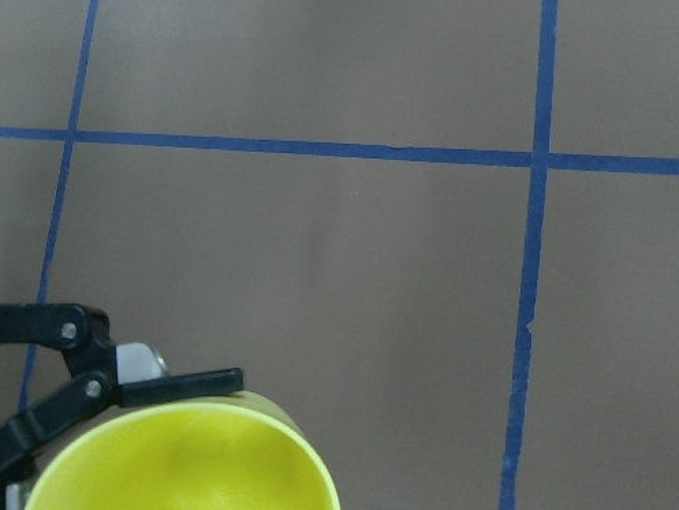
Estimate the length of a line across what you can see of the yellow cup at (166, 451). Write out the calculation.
True size ≈ 7.6 cm
Edges: (63, 451), (313, 451)
Apparent size = 313 - 63 = 250 px
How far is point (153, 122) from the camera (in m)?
0.532
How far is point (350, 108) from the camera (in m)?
0.460
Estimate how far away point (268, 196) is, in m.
0.477
